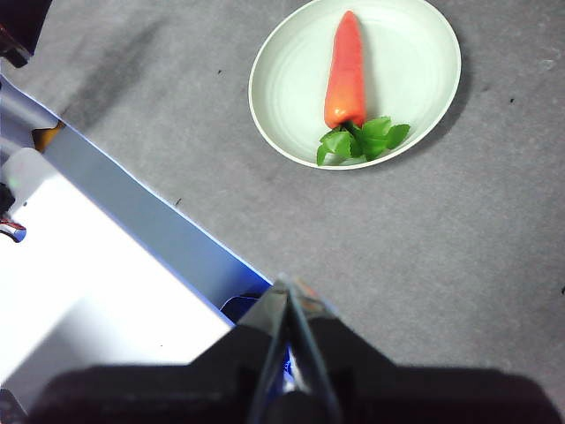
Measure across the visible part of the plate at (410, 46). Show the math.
Real size ≈ 19.7 cm
Edges: (249, 84), (457, 84)
Size in pixels = 457 - 249 = 208 px
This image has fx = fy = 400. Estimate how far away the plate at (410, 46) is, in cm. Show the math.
Depth = focal length · real size / size in pixels = 400 · 19.7 / 208 = 37.9 cm
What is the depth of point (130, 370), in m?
0.057
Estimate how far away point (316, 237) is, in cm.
36.4
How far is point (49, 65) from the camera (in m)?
0.538
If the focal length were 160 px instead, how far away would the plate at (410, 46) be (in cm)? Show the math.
Depth = focal length · real size / size in pixels = 160 · 19.7 / 208 = 15.2 cm
